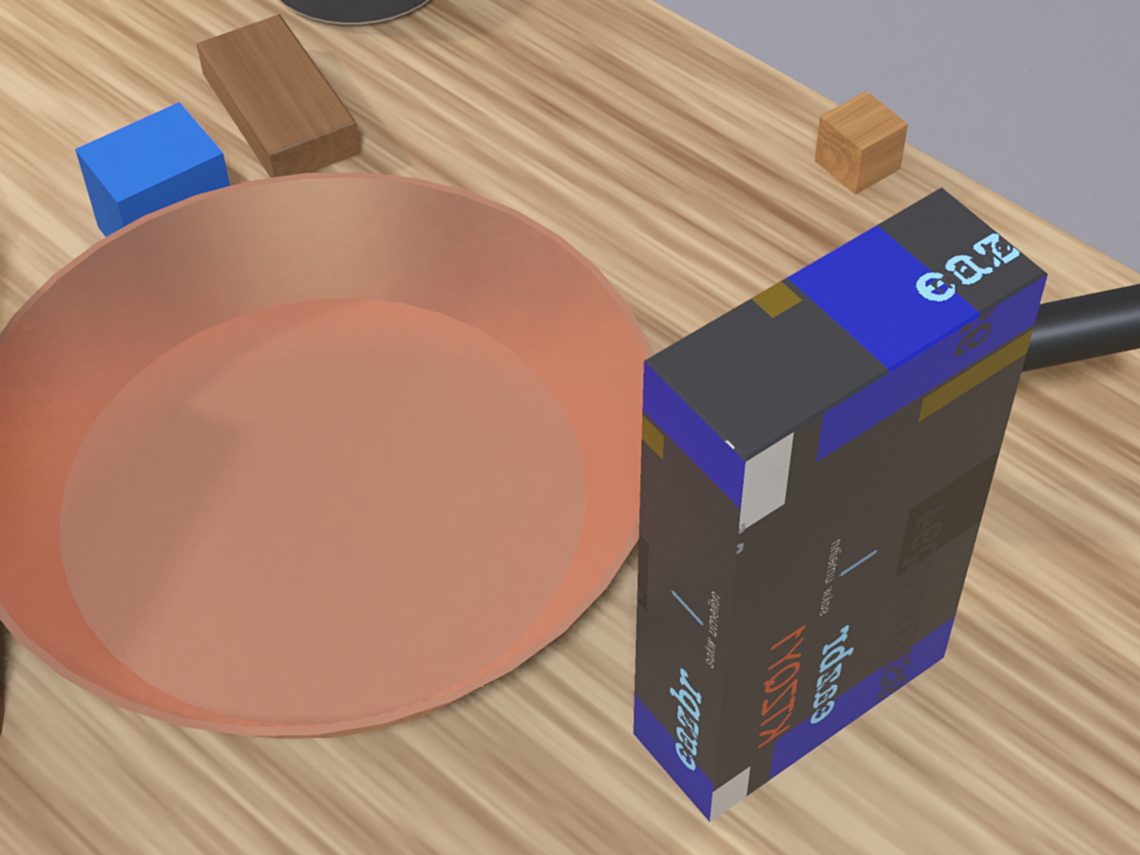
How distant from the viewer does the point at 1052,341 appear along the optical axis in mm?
637

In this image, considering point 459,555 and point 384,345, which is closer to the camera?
point 459,555

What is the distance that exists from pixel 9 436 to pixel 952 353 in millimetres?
343

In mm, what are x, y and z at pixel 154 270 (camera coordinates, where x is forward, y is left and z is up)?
(710, 154, 58)

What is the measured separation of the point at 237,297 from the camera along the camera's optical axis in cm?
72.7

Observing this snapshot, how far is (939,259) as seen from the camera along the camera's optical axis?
1.612 ft

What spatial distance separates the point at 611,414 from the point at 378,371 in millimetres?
95

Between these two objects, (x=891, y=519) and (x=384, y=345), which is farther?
(x=384, y=345)

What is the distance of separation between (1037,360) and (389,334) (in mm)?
240

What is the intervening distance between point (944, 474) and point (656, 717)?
125 mm

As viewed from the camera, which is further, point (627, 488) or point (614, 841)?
point (627, 488)

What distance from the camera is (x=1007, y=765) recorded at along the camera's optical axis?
0.612 meters

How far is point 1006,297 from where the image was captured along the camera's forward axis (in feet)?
1.586

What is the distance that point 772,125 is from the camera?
0.797 meters

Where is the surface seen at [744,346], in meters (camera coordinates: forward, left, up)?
(0.474, -0.043, 0.020)

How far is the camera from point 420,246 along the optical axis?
2.370ft

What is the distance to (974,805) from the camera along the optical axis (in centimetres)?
60.4
